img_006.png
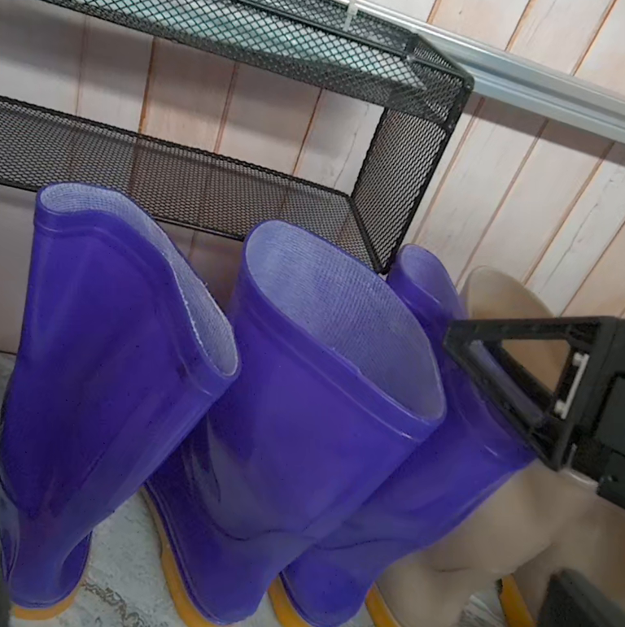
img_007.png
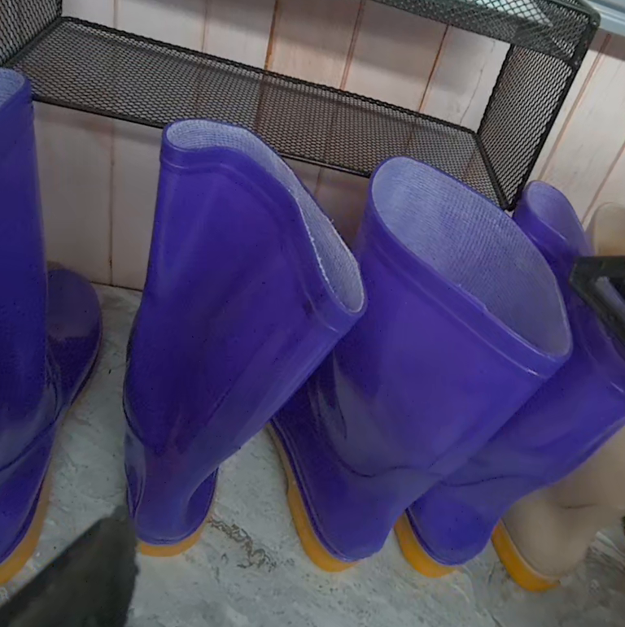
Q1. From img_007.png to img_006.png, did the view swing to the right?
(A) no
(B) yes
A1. (B)

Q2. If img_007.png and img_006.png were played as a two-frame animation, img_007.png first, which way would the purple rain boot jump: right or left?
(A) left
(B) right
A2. (A)

